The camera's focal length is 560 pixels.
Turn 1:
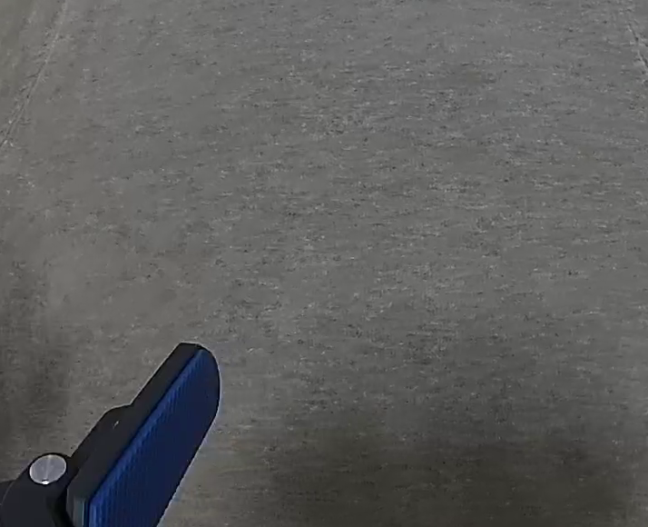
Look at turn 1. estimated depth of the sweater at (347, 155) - 26.0 cm
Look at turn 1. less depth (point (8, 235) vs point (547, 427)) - point (547, 427)
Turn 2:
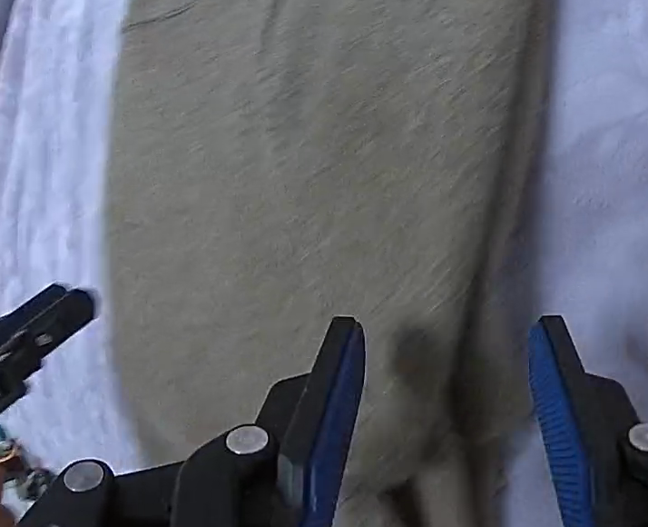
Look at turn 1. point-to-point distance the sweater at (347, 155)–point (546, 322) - 12.0 cm
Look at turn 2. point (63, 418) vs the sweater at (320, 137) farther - point (63, 418)
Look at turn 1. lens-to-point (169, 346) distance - 26.4 cm
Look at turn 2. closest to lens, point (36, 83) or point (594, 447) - point (594, 447)
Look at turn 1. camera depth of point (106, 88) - 29.0 cm
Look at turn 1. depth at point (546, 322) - 23.2 cm
